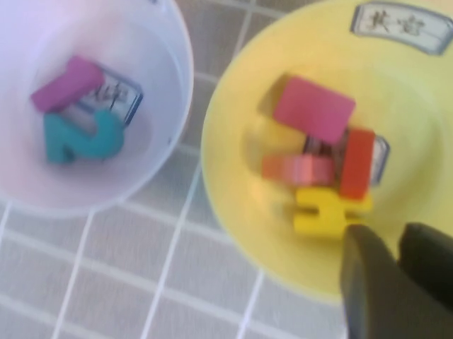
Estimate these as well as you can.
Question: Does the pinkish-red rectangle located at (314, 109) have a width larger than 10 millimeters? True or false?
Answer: True

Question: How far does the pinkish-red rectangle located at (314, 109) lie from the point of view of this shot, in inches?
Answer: ~8 inches

